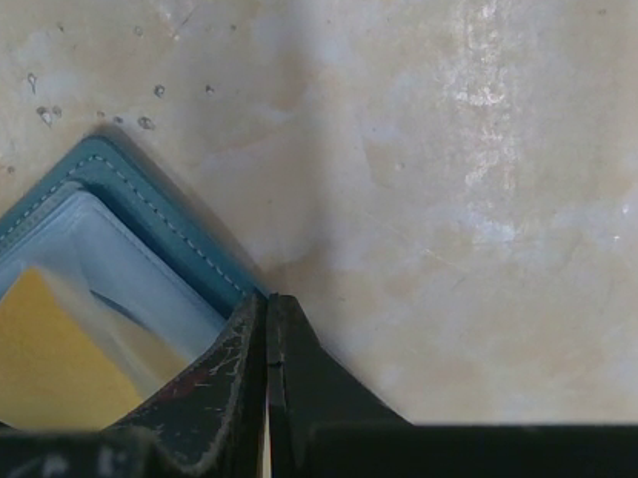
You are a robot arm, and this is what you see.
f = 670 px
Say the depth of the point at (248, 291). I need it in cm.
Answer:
About 15.0 cm.
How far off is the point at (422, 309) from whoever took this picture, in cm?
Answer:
About 15.5 cm.
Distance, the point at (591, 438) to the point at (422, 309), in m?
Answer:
About 0.121 m.
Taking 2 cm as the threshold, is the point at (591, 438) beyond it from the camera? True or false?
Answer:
True.
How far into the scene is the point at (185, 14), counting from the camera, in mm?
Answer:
About 126 mm.
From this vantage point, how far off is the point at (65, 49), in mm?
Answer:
About 129 mm.
